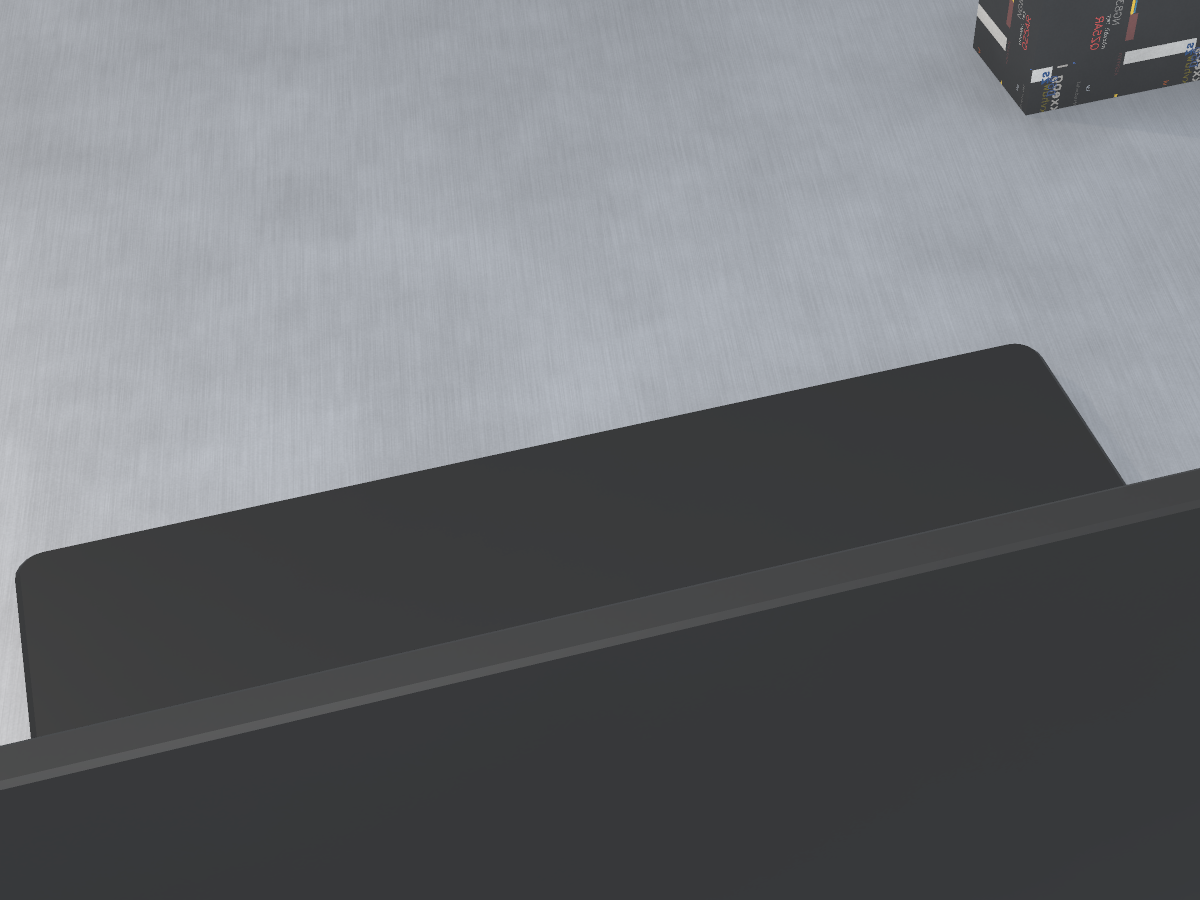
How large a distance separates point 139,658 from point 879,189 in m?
0.337

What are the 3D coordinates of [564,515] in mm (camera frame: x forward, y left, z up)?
(625, 11, -21)

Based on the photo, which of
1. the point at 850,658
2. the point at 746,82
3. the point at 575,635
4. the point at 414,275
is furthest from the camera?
the point at 746,82

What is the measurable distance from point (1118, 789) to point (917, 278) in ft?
1.094

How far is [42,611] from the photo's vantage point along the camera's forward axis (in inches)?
23.68

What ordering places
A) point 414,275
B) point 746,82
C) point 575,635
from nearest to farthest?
point 575,635
point 414,275
point 746,82

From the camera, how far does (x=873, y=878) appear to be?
41.4cm

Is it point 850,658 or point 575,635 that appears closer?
point 575,635

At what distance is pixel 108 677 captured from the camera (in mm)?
583

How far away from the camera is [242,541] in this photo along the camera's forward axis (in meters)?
0.620

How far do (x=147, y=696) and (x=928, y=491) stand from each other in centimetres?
24.8

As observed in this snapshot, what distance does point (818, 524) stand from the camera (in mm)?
620

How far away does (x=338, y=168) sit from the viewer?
0.775m

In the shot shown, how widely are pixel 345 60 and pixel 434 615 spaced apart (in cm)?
31.8

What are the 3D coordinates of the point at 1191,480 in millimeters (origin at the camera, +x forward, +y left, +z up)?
(342, -102, -5)

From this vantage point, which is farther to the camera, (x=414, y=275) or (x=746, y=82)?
(x=746, y=82)

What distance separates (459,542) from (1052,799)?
0.253m

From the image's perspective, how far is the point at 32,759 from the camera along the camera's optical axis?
0.306 m

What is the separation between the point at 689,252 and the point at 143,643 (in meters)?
0.257

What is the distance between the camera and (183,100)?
809 mm

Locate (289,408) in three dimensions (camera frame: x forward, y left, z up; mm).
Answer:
(680, 106, 14)

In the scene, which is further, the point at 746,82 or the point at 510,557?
the point at 746,82

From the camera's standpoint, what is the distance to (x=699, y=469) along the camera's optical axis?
0.638m
